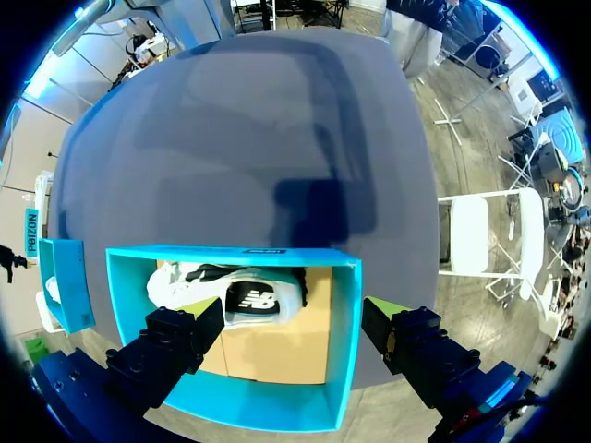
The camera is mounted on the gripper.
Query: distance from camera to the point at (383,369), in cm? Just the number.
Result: 31.2
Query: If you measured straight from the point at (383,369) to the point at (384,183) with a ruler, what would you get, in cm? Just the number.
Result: 40.2
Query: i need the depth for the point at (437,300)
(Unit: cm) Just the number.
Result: 106.6
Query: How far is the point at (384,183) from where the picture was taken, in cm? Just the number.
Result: 33.6
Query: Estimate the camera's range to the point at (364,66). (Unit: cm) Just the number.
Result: 35.2
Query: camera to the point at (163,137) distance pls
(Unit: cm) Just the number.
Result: 35.5
